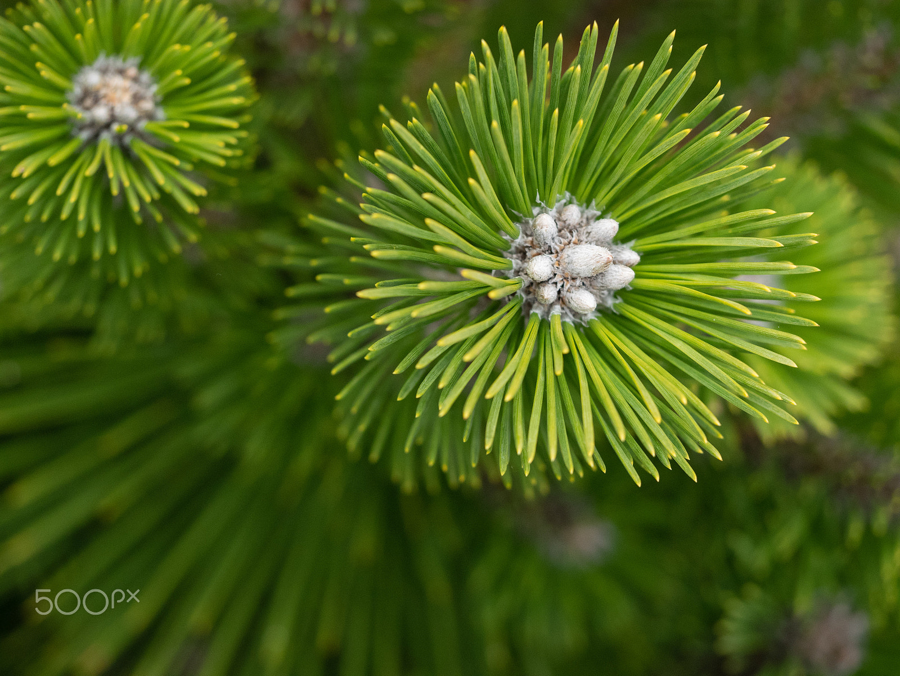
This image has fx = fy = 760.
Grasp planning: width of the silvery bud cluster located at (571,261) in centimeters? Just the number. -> 1.8
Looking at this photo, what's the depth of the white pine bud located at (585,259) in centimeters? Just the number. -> 10.6
